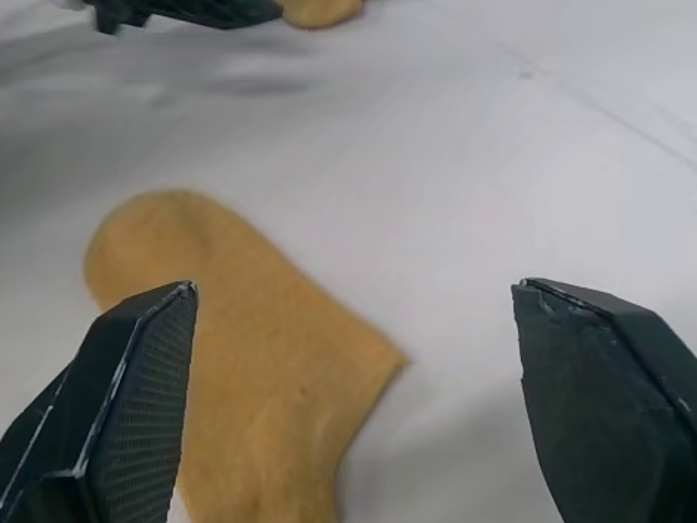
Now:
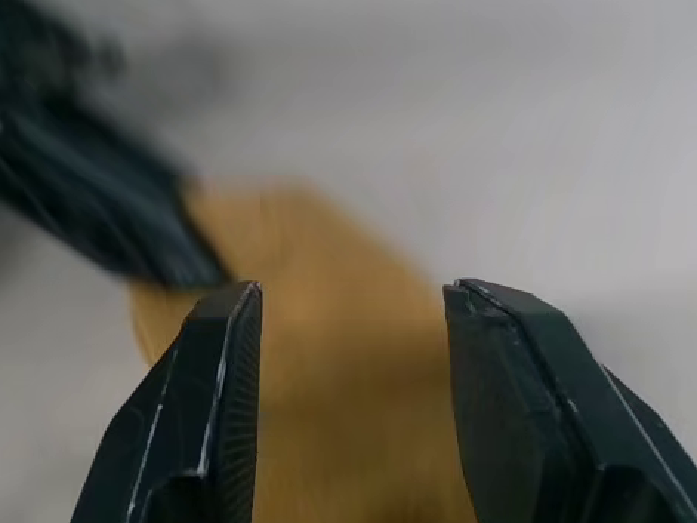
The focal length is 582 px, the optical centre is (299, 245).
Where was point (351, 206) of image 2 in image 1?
[220, 185]
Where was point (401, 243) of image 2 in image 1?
[253, 202]
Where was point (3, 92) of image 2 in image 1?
moved
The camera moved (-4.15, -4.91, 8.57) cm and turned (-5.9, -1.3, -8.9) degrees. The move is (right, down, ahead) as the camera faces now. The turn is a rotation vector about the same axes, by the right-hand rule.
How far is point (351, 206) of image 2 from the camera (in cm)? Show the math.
Match in image 1: (220, 185)
Lens distortion: small
With the camera's turn undone = (220, 185) rotated by (5.9, 1.3, 8.9) degrees = (247, 113)
Shift in x = 247 − 351 = -104 px
Pixels from centre = 247 − 299 = -52 px
Depth = (focal length × move right − pixels from centre × move ahead) / shift = (582 × (-4.15) − (-52) × 8.57) / (-104) = (-2415.3 − (-445.64)) / (-104) = -1969.66 / (-104) = 18.9 cm
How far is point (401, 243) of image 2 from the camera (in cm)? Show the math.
Match in image 1: (253, 202)
Lens distortion: small
With the camera's turn undone = (253, 202) rotated by (5.9, 1.3, 8.9) degrees = (278, 136)
Shift in x = 278 − 401 = -123 px
Pixels from centre = 278 − 299 = -21 px
Depth = (focal length × move right − pixels from centre × move ahead) / shift = (582 × (-4.15) − (-21) × 8.57) / (-123) = (-2415.3 − (-179.97)) / (-123) = -2235.33 / (-123) = 18.2 cm
